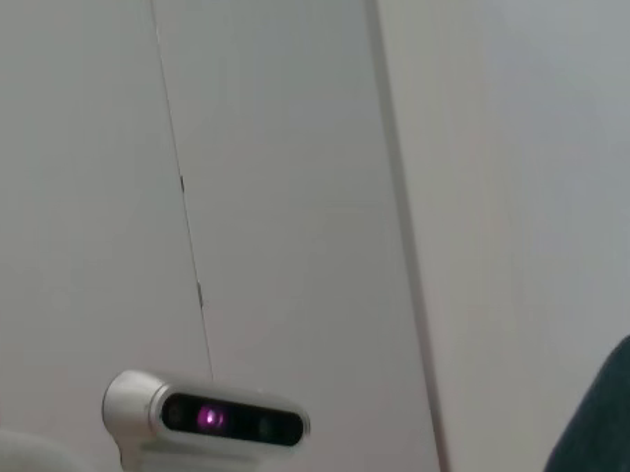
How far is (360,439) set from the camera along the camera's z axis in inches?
53.18

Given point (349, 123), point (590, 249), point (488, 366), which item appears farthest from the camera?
point (349, 123)

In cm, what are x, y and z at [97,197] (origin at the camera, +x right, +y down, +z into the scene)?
(-34.5, -6.2, 132.3)

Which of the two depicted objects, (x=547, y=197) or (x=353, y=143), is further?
(x=353, y=143)

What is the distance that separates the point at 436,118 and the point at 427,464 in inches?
22.68

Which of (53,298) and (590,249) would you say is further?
(53,298)

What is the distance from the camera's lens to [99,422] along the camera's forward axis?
1.35 meters

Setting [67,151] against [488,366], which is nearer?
[488,366]

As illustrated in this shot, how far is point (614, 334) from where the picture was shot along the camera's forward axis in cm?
76.1

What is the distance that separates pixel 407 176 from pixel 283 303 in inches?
11.21

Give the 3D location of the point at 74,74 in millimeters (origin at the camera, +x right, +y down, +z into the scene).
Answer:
(-378, -254, 1307)

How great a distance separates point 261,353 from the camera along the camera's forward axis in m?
1.34

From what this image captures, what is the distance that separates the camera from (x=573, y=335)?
83.2cm

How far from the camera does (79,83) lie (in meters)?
1.31

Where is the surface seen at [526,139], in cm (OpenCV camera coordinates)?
(21.4, -9.8, 85.3)

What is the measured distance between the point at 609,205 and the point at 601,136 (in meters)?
0.06

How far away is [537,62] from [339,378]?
0.69m

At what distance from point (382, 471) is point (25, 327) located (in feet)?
2.01

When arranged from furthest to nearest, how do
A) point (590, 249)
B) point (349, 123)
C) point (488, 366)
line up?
1. point (349, 123)
2. point (488, 366)
3. point (590, 249)

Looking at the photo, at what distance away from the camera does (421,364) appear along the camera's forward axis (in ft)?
4.38

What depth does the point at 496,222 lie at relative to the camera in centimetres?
96.6

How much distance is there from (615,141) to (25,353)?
99.0 centimetres

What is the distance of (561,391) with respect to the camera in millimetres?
880
